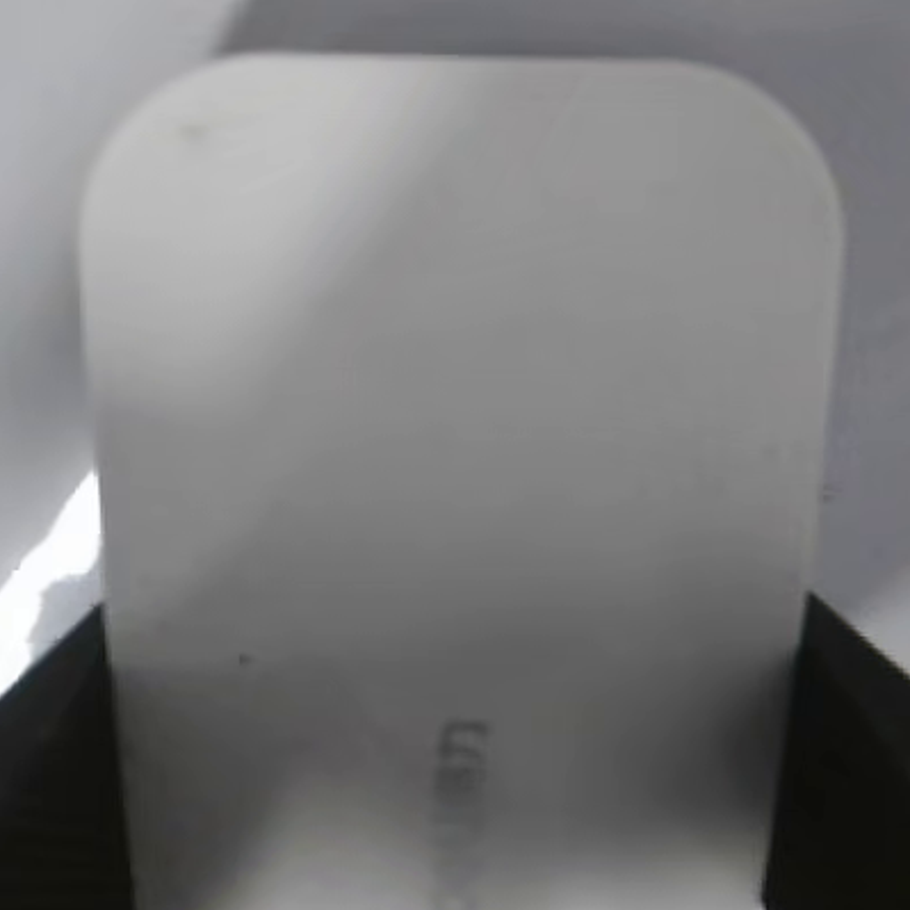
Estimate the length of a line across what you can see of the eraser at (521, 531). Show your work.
Real size ≈ 6.4 cm
Opposite edges: (103, 531), (815, 531)
Size in pixels = 815 - 103 = 712 px
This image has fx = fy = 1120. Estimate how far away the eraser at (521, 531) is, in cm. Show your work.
Depth = focal length × real size / size in pixels = 1120 × 6.4 / 712 = 10.1 cm
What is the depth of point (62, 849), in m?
0.085
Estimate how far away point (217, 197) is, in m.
0.092
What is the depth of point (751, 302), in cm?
9.6
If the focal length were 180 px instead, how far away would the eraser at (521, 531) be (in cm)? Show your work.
Depth = focal length × real size / size in pixels = 180 × 6.4 / 712 = 1.6 cm
